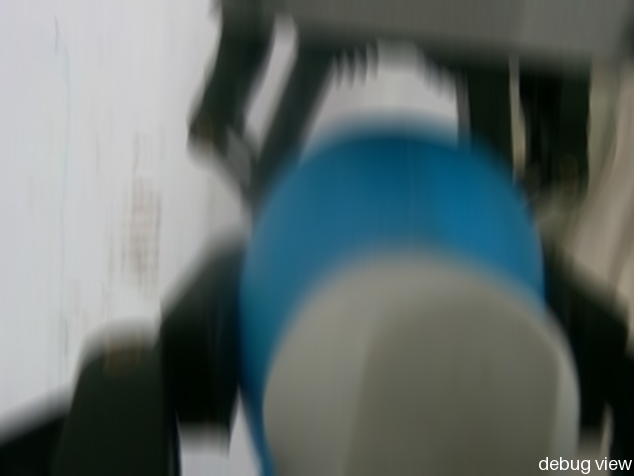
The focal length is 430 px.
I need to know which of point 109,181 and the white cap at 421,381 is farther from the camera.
point 109,181
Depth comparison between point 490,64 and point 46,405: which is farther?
point 46,405
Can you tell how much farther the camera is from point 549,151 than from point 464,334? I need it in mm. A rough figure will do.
about 62 mm
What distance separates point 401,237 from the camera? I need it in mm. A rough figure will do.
about 67 mm
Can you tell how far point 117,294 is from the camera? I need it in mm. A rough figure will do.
about 341 mm
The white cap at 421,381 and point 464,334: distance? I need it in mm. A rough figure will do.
about 8 mm
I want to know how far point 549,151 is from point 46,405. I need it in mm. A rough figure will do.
about 394 mm
